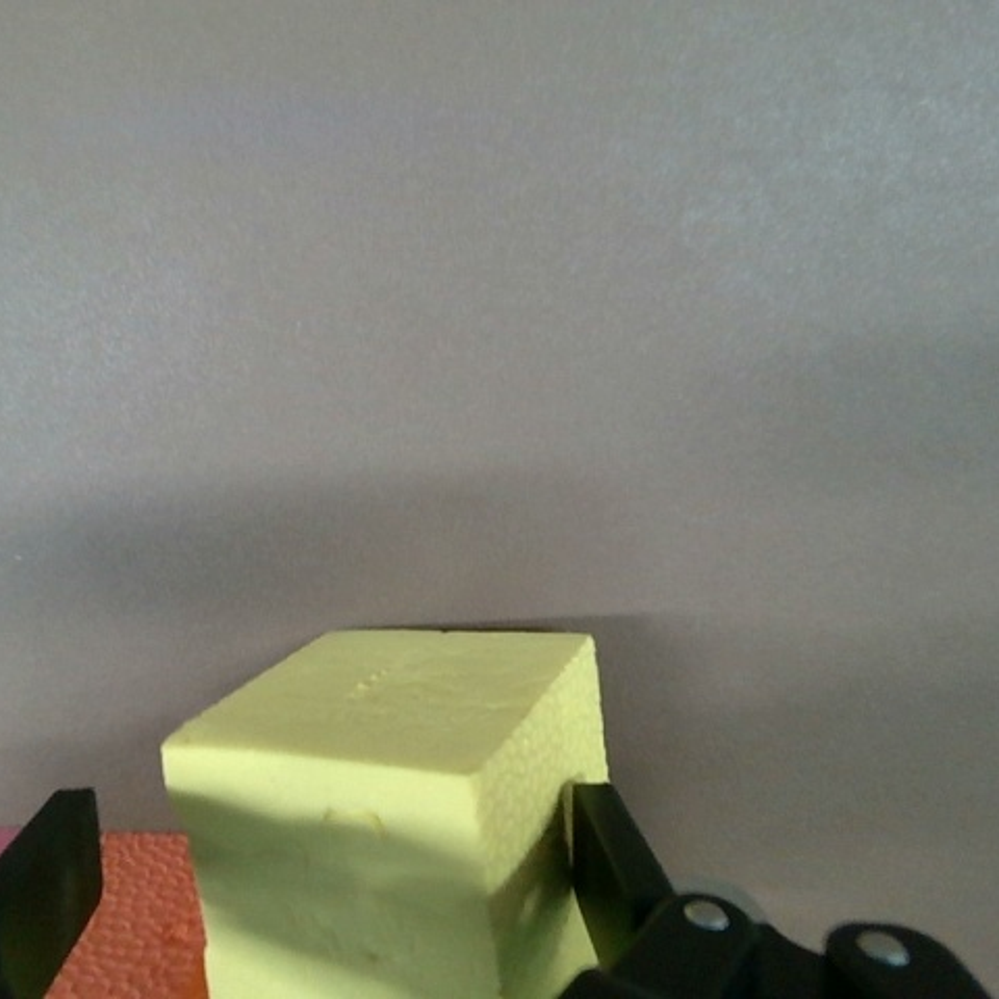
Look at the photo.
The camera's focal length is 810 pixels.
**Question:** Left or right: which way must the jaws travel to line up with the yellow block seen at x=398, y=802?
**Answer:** right

